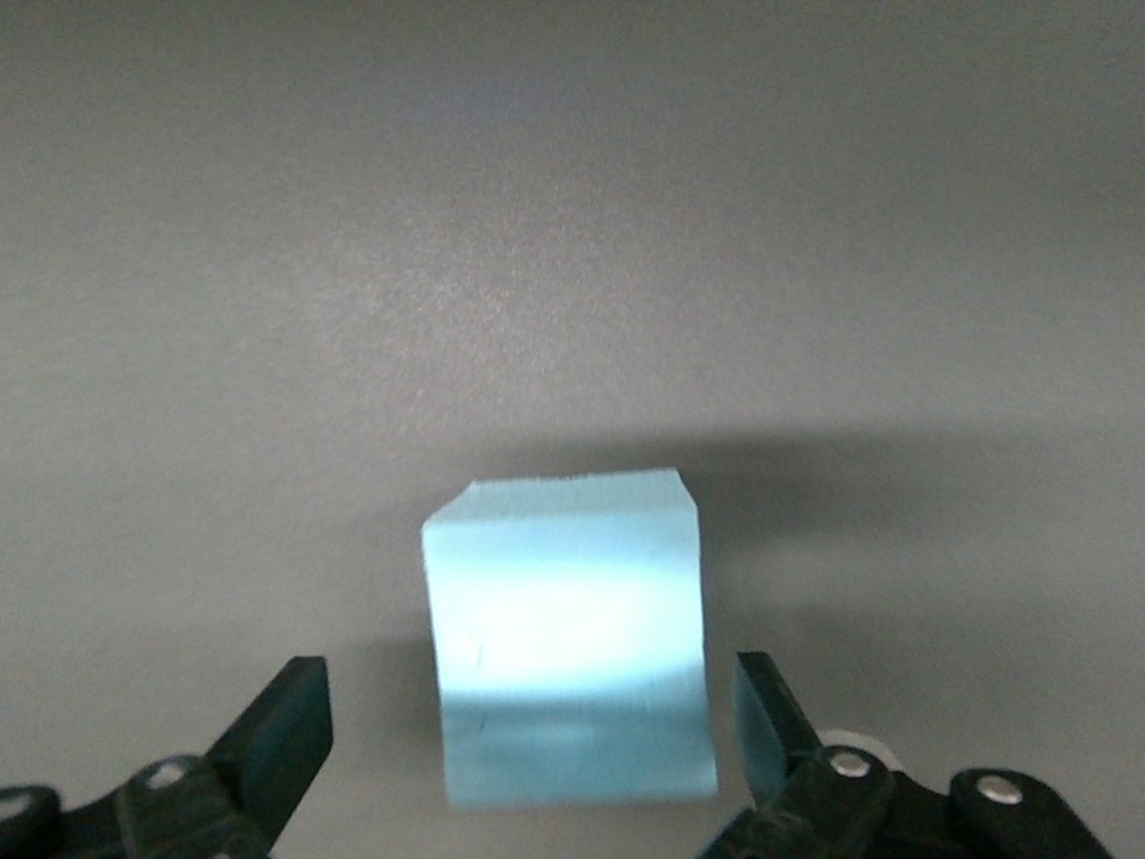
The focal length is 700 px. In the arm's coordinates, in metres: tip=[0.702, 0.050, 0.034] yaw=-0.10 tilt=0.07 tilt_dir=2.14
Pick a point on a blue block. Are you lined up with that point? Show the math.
Blue block: pixel (569, 639)
Going straight down, the gripper lands at: (534, 699)
Offset right in the picture ≈ 0.010 m
Offset up in the picture ≈ 0.024 m
Picture right, in the arm's axes = (cos(yaw), sin(yaw)) = (cos(-0.10), sin(-0.10)) = (0.995, -0.100)
Picture up, in the arm's axes = (-sin(yaw), cos(yaw)) = (0.100, 0.995)
Move = offset right × picture right + offset up × picture up = 0.010 × (0.995, -0.100) + 0.024 × (0.100, 0.995) = (0.012, 0.023) m
Target = tip + move = (0.702, 0.050) + (0.012, 0.023) = (0.714, 0.073) m
Length of the move = √(0.012² + 0.023²) = 0.026 m
Lined up (within 0.02 m)? 0.026 ≥ 0.02, so no
